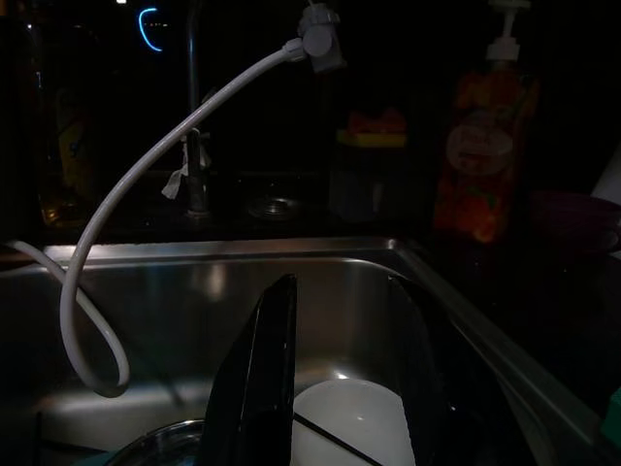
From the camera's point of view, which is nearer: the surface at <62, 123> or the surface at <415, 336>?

It's the surface at <415, 336>.

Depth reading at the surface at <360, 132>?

49.7 centimetres.

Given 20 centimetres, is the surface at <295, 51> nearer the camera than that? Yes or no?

No

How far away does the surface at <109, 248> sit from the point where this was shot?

Close to 45.4 centimetres.

